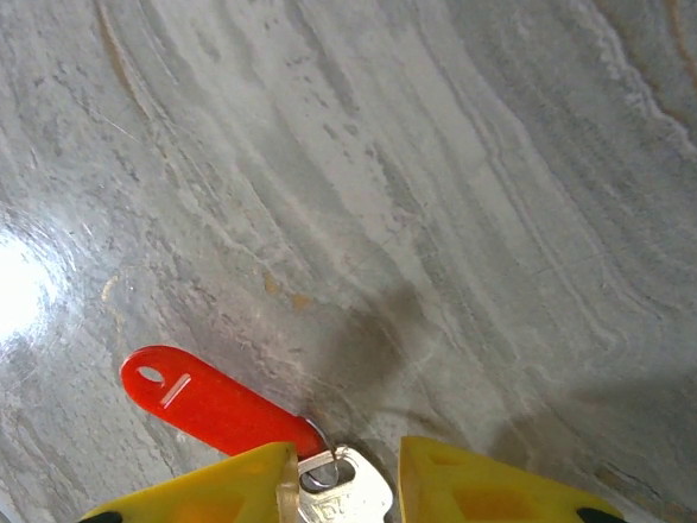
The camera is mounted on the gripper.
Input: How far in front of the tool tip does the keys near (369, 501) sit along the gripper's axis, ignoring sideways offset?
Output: Approx. 0.6 centimeters.
